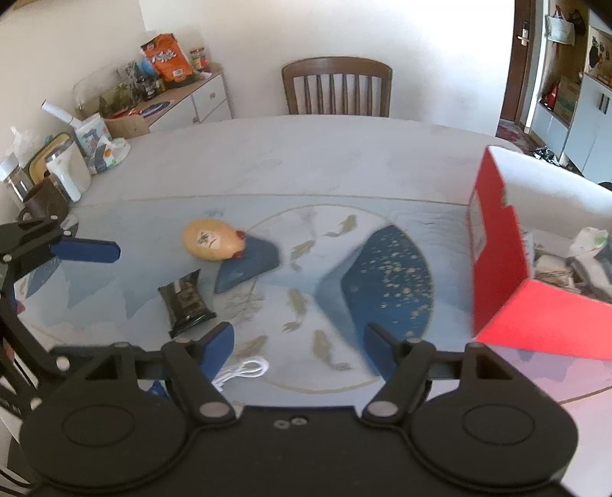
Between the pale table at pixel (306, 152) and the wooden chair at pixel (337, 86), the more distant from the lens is the wooden chair.
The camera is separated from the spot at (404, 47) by 0.847 m.
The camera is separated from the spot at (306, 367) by 0.248 m.
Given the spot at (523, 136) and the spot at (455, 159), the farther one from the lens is the spot at (523, 136).
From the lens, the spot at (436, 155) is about 0.446 m away.
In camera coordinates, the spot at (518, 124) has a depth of 2.074 m.
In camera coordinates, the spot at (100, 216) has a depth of 0.451 m.
